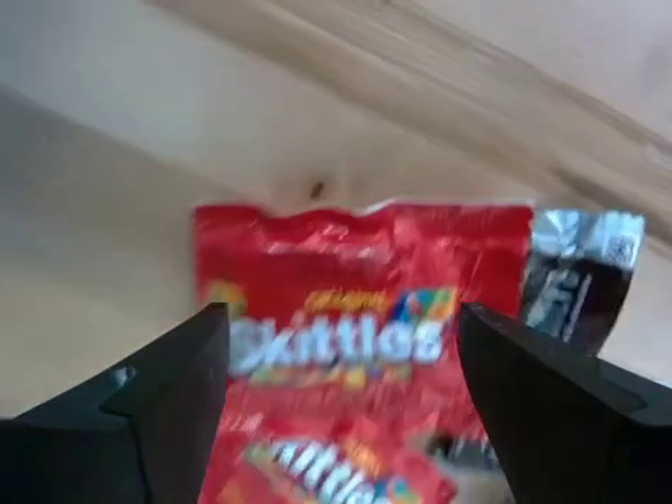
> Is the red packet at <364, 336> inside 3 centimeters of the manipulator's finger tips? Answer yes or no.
yes
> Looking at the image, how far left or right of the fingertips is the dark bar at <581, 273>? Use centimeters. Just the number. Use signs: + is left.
-6.0
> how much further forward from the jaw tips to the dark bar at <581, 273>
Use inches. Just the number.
0.5
